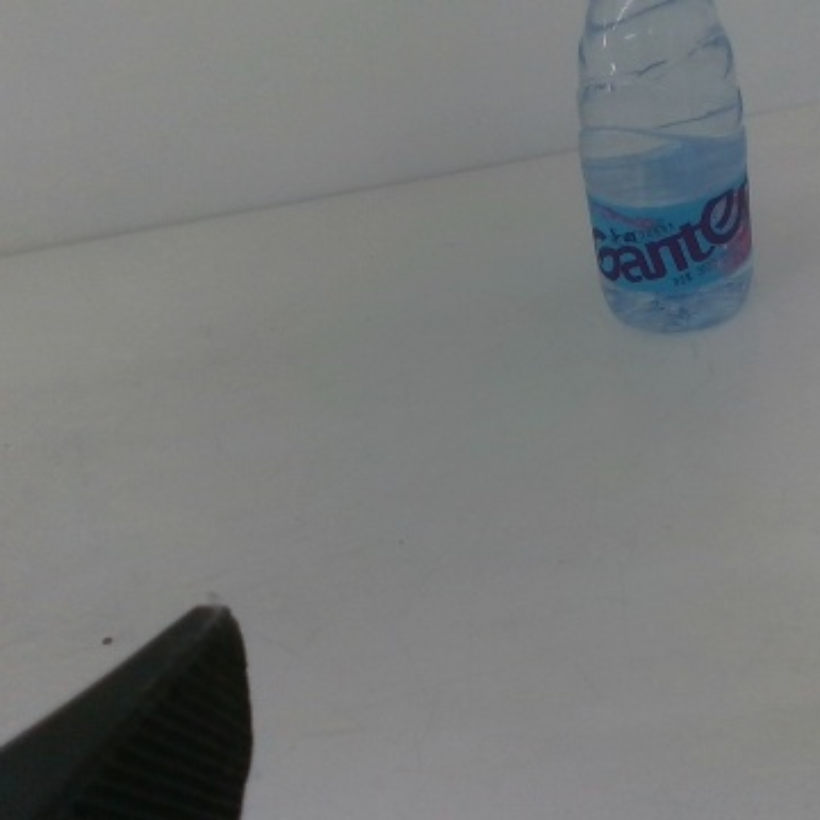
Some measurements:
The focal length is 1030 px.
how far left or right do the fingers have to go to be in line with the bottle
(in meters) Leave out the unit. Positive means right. +0.047
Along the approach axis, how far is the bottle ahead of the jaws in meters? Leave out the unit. 0.289
